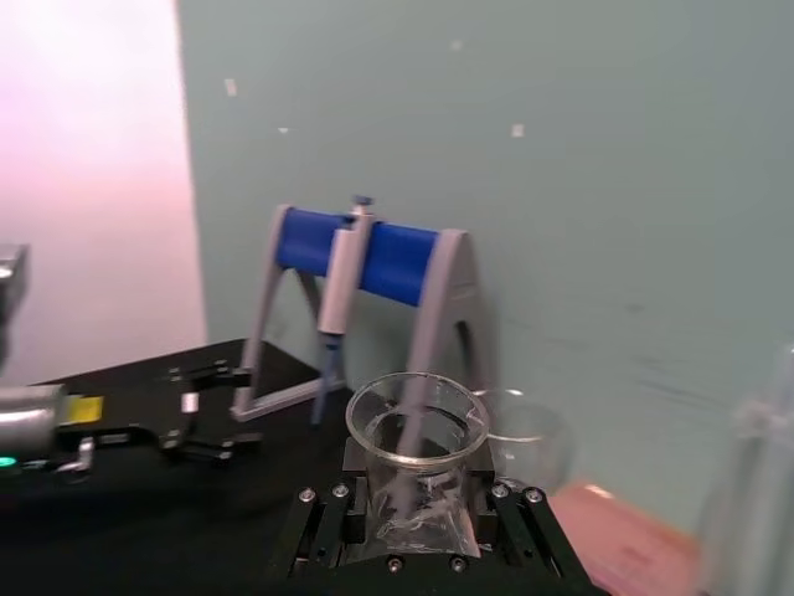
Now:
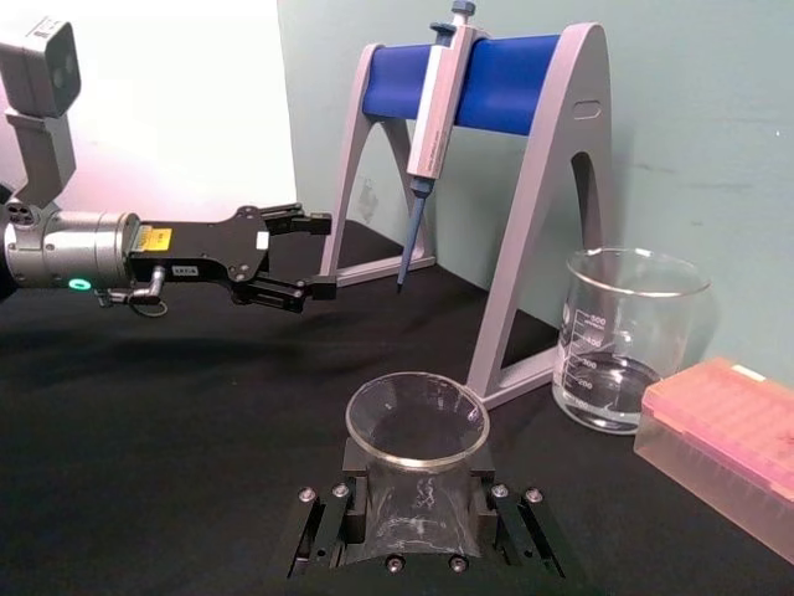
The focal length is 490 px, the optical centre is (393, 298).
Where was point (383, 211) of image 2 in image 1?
[294, 333]
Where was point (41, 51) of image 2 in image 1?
[4, 278]
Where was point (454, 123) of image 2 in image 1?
[358, 288]
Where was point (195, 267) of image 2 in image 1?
[124, 434]
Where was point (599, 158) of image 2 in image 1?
[475, 324]
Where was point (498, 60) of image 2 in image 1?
[392, 241]
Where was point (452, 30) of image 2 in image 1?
[353, 218]
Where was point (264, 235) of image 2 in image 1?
[192, 396]
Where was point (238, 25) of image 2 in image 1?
[150, 157]
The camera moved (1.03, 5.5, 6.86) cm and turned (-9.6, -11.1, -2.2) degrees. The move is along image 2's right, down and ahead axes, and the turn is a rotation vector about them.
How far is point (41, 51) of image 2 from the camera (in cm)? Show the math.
Match in image 1: (4, 278)
Lens distortion: small
Corrected for the turn = (4, 278) rotated by (9.6, 11.1, 2.2) degrees = (136, 190)
Disparity in y = 190 − 51 = 139 px
Pixels from centre = 190 − 298 = -108 px
Depth = (focal length × move down − pixels from centre × move ahead) / disparity = (490 × 5.5 − (-108) × 6.86) / 139 = (2695 − (-740.88)) / 139 = 3435.88 / 139 = 24.7 cm
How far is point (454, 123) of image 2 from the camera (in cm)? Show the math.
Match in image 1: (358, 288)
Lens distortion: small
Corrected for the turn = (358, 288) rotated by (9.6, 11.1, 2.2) degrees = (456, 205)
Disparity in y = 205 − 123 = 82 px
Pixels from centre = 205 − 298 = -93 px
Depth = (focal length × move down − pixels from centre × move ahead) / disparity = (490 × 5.5 − (-93) × 6.86) / 82 = (2695 − (-637.98)) / 82 = 3332.98 / 82 = 40.6 cm
